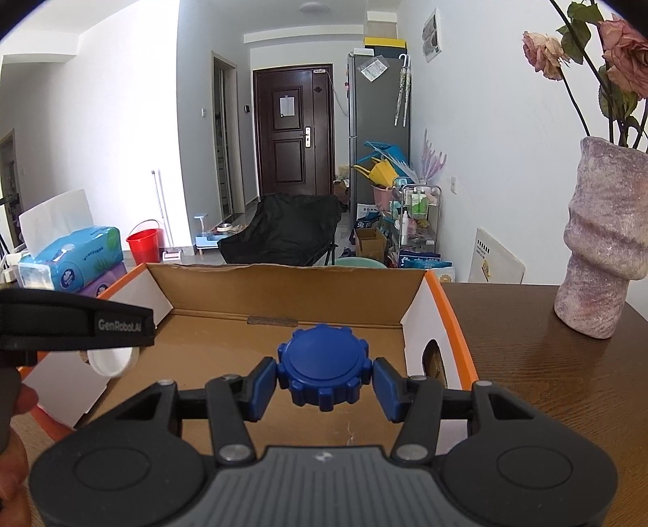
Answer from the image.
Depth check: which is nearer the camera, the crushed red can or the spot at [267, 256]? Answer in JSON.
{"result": null}
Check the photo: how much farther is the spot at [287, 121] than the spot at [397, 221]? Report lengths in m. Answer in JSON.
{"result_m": 2.00}
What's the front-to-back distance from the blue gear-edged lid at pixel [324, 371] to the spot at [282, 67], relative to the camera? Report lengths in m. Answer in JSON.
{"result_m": 3.34}
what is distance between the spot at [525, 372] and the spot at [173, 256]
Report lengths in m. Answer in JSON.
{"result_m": 2.83}
